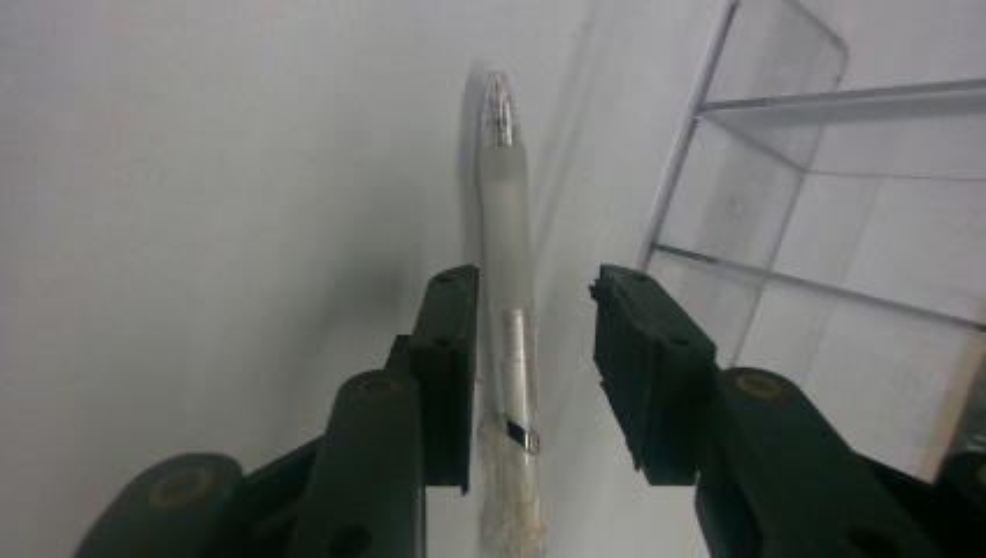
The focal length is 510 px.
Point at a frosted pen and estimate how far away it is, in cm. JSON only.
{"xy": [515, 528], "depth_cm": 14.3}
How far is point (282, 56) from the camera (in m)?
0.10
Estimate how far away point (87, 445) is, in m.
0.10
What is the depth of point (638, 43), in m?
0.13
